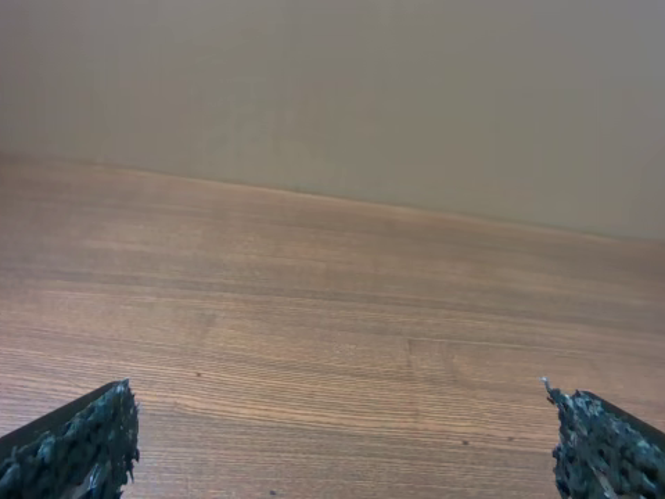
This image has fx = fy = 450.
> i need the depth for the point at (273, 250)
Looks like 0.479 m.
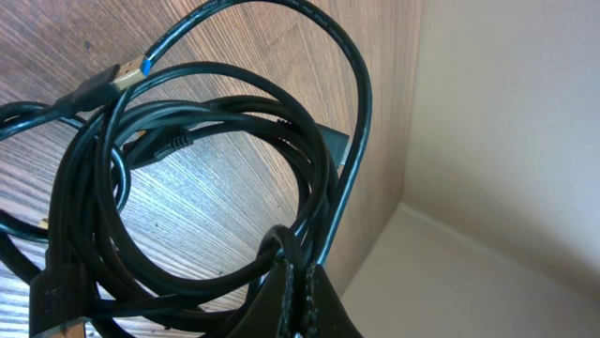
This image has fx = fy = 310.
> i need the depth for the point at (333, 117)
Looks like 0.411 m.
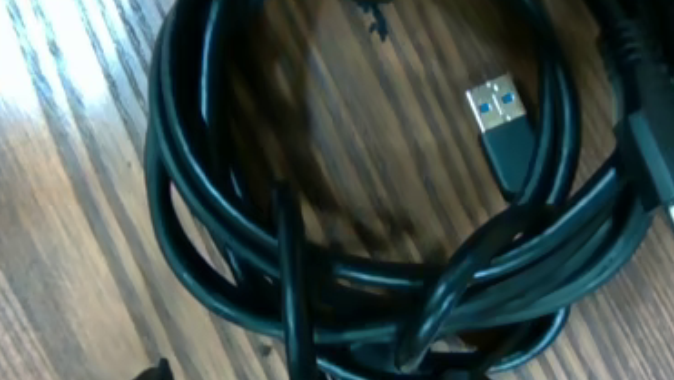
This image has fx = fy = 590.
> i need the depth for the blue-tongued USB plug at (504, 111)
Looks like 0.158 m.
